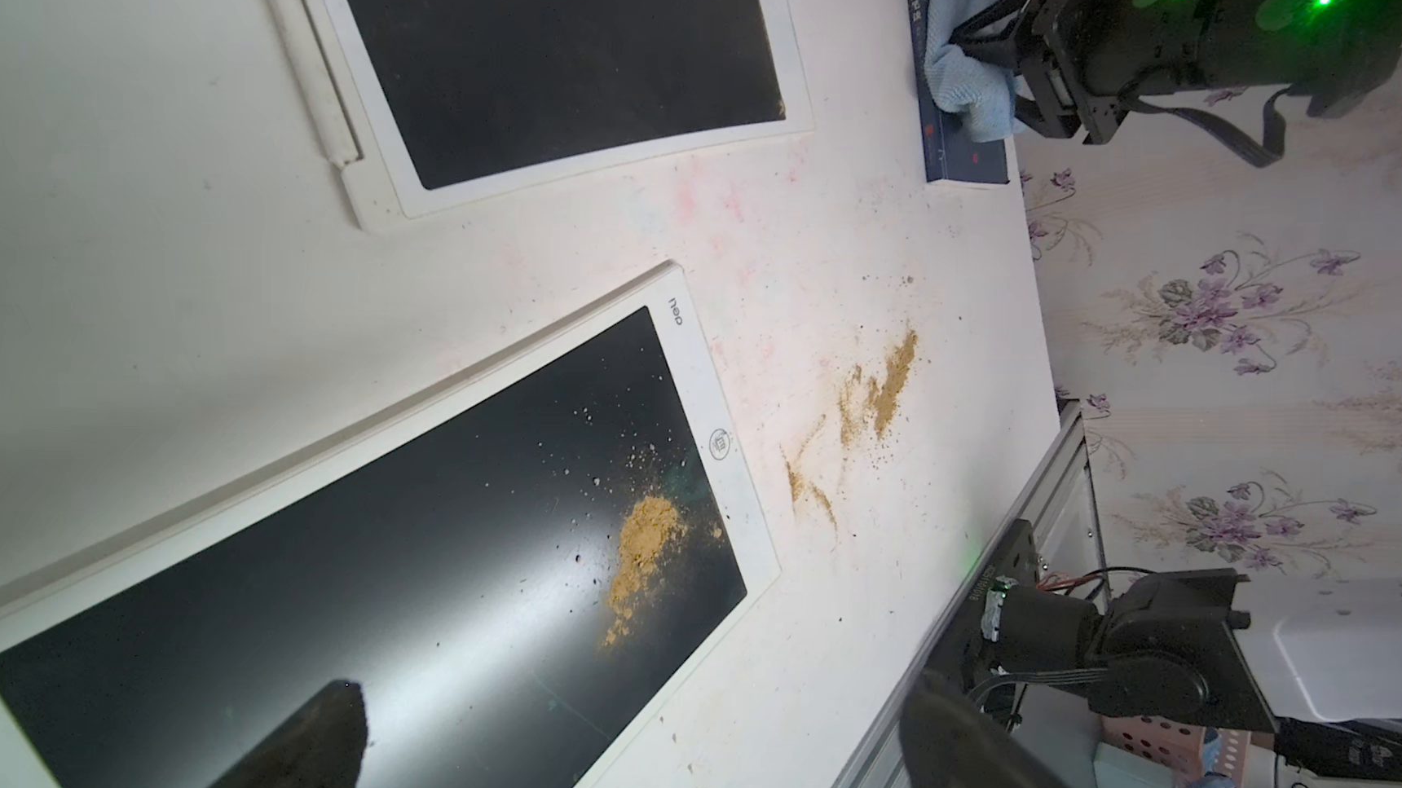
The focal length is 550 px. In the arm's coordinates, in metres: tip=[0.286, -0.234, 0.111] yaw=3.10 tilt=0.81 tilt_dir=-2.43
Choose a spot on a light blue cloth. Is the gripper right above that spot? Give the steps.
Light blue cloth: pixel (973, 89)
Where the gripper would land: (439, 572)
Gap right in the picture ≈ 0.351 m
Gap up in the picture ≈ 0.260 m
Picture right, in the arm's axes = (cos(yaw), sin(yaw)) = (cos(3.10), sin(3.10)) = (-0.999, 0.042)
Picture up, in the arm's axes = (-sin(yaw), cos(yaw)) = (-0.042, -0.999)
Move = gap right · picture right + gap up · picture up = 0.351 · (-0.999, 0.042) + 0.260 · (-0.042, -0.999) = (-0.362, -0.245) m
Goal = tip + move = (0.286, -0.234) + (-0.362, -0.245) = (-0.076, -0.479) m
Length of the move = √((-0.362)² + (-0.245)²) = 0.437 m
Lined up (within 0.02 m)? 0.437 ≥ 0.02, so no
